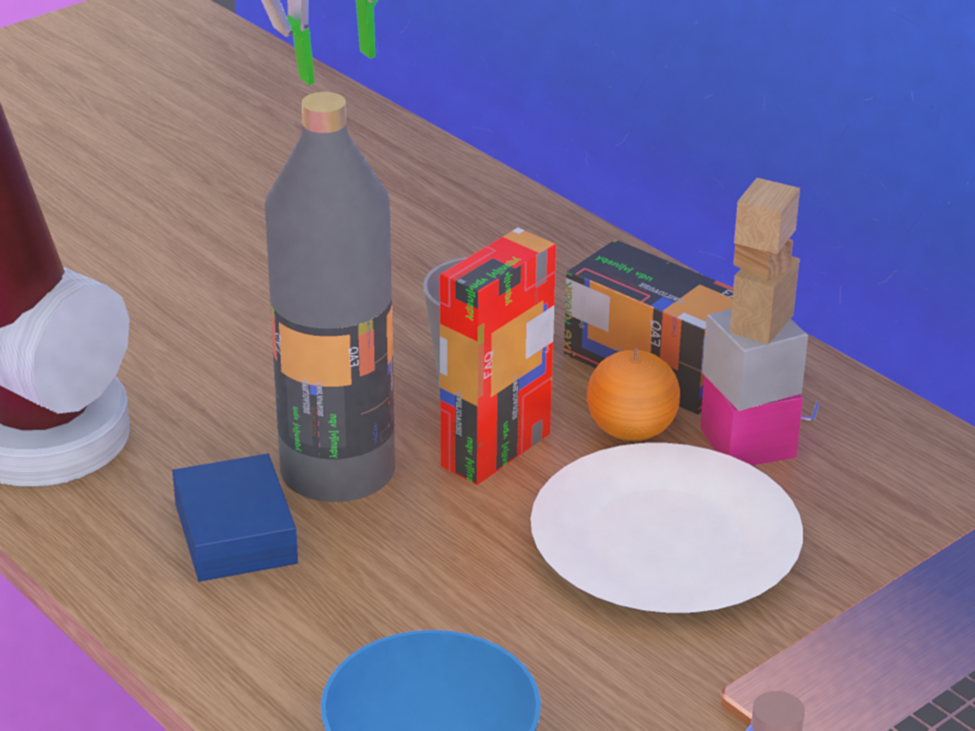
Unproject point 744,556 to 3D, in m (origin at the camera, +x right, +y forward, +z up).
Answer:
(0.185, 1.544, -0.137)

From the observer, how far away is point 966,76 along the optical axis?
5.546 ft

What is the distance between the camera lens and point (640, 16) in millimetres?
1957

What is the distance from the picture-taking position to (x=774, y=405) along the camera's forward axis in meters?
1.616

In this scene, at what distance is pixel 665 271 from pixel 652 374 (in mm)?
121

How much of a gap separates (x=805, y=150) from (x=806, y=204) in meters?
0.050

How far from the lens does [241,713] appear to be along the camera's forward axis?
1414 mm

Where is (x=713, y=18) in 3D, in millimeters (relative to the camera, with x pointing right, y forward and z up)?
(199, 1885, 305)

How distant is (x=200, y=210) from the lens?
195.6 cm

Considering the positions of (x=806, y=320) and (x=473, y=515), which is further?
(x=806, y=320)

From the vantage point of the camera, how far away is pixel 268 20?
2.441m

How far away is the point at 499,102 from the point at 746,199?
0.669 meters

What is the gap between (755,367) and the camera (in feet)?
5.206

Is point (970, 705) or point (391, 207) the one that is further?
point (391, 207)

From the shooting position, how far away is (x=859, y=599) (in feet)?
4.969

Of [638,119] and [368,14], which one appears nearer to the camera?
[368,14]

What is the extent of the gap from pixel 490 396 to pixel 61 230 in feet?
1.745

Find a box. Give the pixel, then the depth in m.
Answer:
[496, 354], 1.570 m
